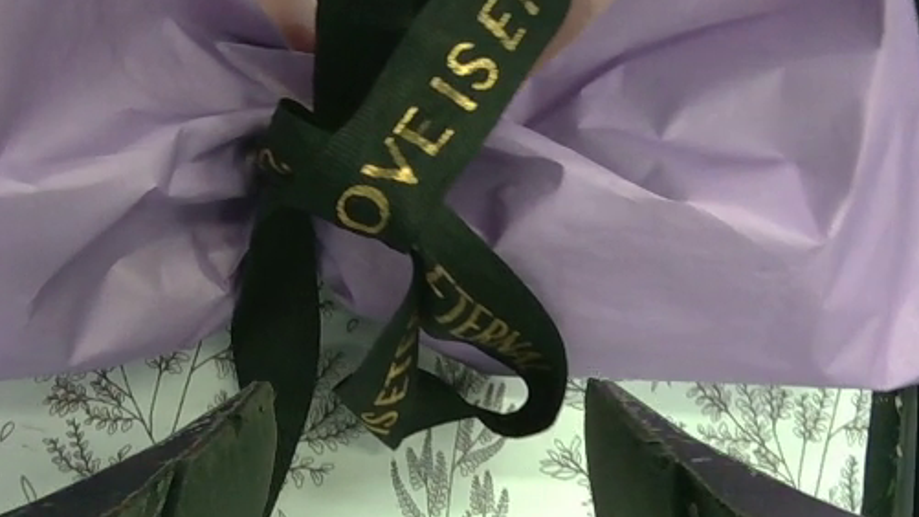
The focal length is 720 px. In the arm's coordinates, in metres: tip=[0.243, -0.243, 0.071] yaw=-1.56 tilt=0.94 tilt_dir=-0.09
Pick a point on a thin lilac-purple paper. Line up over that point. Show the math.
Thin lilac-purple paper: pixel (708, 184)
Where the gripper would land: (415, 399)
Offset right in the image ≈ 0.055 m
Offset up in the image ≈ 0.043 m
Image right, in the arm's axes = (cos(yaw), sin(yaw)) = (cos(-1.56), sin(-1.56)) = (0.011, -1.000)
Image up, in the arm's axes = (-sin(yaw), cos(yaw)) = (1.000, 0.011)
Move = offset right × image right + offset up × image up = 0.055 × (0.011, -1.000) + 0.043 × (1.000, 0.011) = (0.044, -0.055) m
Target = tip + move = (0.243, -0.243) + (0.044, -0.055) = (0.287, -0.298) m
Distance to move = √(0.044² + (-0.055)²) = 0.070 m
Lined up before the move (within 0.02 m)? 0.070 ≥ 0.02, so no
